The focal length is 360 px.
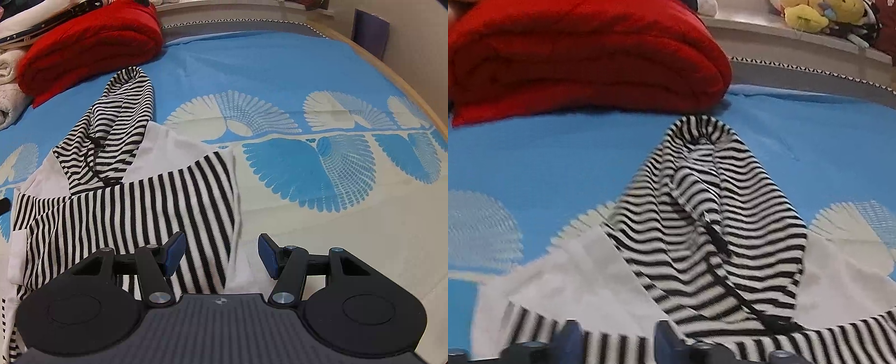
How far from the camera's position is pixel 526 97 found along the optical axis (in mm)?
655

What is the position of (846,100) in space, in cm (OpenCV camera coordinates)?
(49.4, -24.3, 92.1)

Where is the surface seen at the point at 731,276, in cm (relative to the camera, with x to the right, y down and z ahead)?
(6.1, 9.2, 35.0)

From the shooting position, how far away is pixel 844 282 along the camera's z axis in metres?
0.353

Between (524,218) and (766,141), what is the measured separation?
441 mm

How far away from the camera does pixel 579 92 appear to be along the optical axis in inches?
26.40

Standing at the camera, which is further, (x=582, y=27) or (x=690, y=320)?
(x=582, y=27)

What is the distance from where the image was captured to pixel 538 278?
0.332m

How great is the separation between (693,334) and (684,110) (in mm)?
512

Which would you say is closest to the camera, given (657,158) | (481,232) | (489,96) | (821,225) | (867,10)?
(481,232)

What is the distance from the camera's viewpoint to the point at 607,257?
351mm

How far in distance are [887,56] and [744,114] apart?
0.856 metres

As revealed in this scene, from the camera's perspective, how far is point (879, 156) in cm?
66.9

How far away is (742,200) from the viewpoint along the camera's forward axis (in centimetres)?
45.9

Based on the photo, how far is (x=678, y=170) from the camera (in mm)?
464

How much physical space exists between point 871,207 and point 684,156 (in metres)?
0.309

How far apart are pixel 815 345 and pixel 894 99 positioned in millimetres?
1116

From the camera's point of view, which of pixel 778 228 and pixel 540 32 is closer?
pixel 778 228

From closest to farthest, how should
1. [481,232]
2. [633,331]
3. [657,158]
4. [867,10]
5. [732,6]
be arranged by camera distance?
[633,331] < [481,232] < [657,158] < [867,10] < [732,6]

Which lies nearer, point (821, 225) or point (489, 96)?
point (821, 225)

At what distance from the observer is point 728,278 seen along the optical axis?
332mm

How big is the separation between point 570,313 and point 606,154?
31.4cm

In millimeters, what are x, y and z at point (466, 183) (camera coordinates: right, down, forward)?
(-301, -7, 476)
